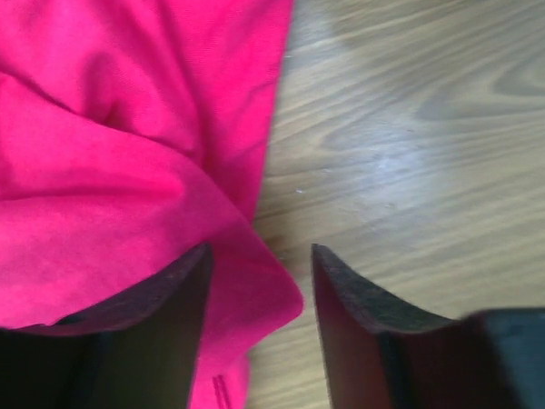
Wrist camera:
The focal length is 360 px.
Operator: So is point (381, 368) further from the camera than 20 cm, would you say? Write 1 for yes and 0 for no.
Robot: 0
